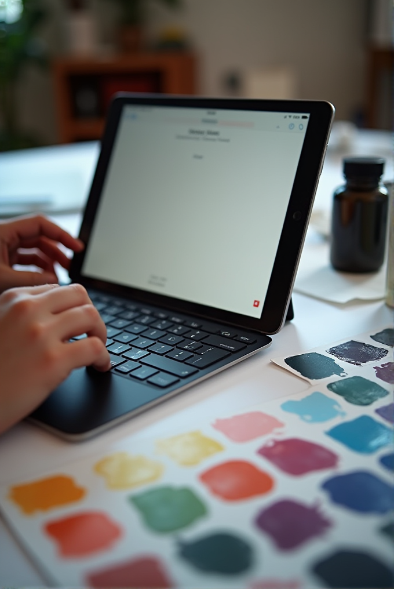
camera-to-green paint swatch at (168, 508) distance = 0.50 m
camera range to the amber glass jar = 0.82 m
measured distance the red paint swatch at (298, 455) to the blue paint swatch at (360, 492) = 0.05 m
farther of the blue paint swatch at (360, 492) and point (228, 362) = point (228, 362)
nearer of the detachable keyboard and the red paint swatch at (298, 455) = the red paint swatch
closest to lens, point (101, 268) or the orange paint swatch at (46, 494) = the orange paint swatch at (46, 494)
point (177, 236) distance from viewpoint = 0.77 m
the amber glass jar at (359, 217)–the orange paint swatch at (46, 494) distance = 0.43 m
